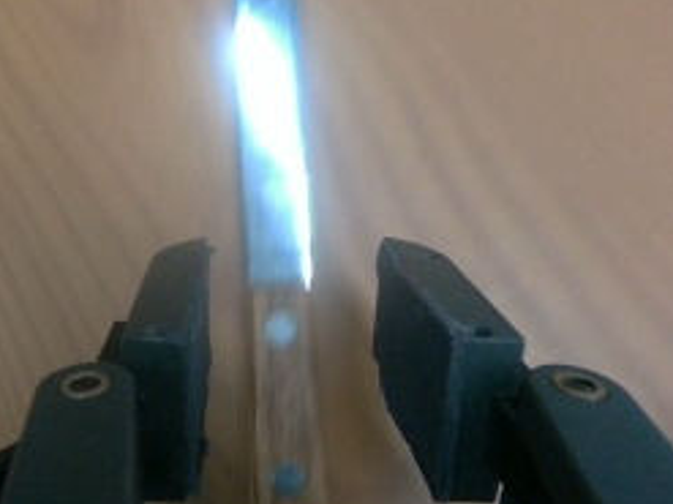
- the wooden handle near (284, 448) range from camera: 12.0 centimetres.
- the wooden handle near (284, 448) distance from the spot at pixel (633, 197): 9.1 centimetres.
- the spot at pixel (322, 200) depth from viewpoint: 13.2 centimetres.
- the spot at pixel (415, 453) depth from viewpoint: 8.5 centimetres.
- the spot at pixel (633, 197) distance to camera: 13.7 centimetres.
